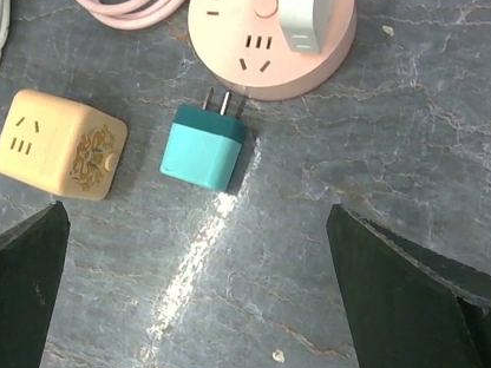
Q: Suppose the right side of the image were blacked out. Would the cream cube socket be hidden?
A: no
Q: If the cream cube socket were exchanged with the pink round power strip, would the cream cube socket have to travel rightward in the camera's view?
A: yes
